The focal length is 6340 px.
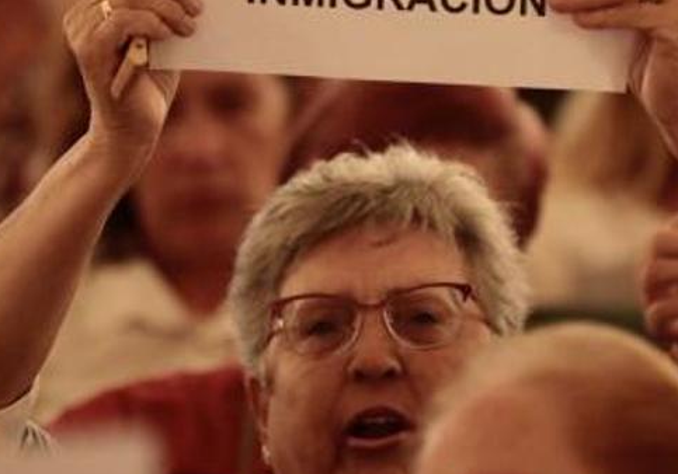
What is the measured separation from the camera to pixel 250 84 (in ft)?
32.3

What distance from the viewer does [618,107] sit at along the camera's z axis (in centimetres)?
1099

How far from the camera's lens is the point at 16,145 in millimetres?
11150

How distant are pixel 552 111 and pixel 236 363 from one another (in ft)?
13.1

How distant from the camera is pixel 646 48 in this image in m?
6.66

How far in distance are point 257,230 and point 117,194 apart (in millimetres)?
450

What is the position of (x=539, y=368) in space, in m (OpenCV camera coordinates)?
(0.18, 0.12, 5.78)

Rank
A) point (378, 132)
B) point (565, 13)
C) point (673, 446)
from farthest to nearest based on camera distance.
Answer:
point (378, 132) → point (565, 13) → point (673, 446)

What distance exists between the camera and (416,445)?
655 cm

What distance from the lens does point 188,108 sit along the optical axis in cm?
972

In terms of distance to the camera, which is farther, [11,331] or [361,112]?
[361,112]

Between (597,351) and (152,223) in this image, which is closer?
(597,351)

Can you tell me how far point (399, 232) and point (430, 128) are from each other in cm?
154

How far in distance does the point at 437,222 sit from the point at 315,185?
0.59ft

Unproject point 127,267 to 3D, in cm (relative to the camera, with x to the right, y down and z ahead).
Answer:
(-33, 5, 982)

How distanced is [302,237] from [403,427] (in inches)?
11.4

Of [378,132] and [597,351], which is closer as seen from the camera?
[597,351]

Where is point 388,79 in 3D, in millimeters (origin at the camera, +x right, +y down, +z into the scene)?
(53, -170, 6822)

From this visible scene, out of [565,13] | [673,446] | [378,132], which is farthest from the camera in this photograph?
[378,132]

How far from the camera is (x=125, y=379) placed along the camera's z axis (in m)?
9.36

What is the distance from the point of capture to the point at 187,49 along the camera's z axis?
684 centimetres

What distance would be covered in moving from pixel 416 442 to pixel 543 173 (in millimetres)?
2141

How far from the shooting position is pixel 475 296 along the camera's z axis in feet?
23.4
